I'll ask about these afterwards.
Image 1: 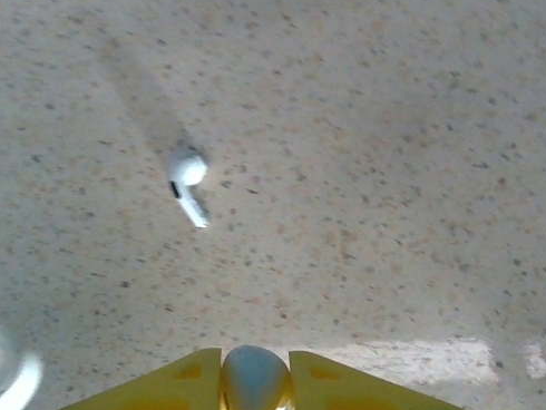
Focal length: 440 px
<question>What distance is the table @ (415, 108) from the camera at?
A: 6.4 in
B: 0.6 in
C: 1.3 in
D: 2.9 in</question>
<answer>A: 6.4 in</answer>
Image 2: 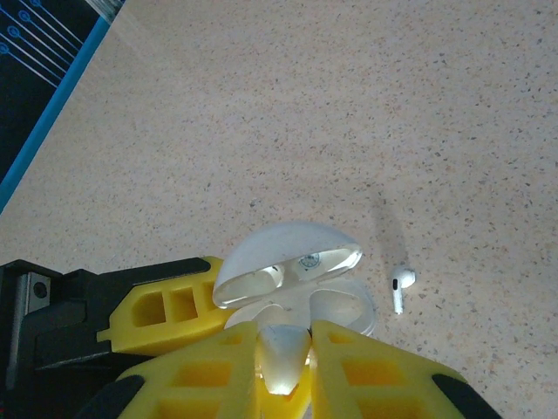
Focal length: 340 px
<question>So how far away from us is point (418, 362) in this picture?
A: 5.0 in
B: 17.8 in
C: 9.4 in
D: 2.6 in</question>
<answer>D: 2.6 in</answer>
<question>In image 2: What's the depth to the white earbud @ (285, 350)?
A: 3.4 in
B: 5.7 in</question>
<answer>A: 3.4 in</answer>
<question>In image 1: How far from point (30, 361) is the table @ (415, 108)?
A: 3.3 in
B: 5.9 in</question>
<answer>B: 5.9 in</answer>
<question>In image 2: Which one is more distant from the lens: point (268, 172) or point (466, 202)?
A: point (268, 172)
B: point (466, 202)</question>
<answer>A: point (268, 172)</answer>
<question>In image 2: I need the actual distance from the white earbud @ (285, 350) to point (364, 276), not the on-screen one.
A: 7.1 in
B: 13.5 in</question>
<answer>A: 7.1 in</answer>
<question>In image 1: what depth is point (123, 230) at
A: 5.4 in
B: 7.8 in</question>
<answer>B: 7.8 in</answer>
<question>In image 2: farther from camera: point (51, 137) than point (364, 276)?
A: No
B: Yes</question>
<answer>B: Yes</answer>
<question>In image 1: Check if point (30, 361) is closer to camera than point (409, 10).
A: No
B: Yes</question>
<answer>B: Yes</answer>
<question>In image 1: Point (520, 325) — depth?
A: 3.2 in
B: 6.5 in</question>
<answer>B: 6.5 in</answer>
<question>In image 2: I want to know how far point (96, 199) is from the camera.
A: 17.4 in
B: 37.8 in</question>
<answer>A: 17.4 in</answer>
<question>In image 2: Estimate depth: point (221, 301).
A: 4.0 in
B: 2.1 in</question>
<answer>A: 4.0 in</answer>
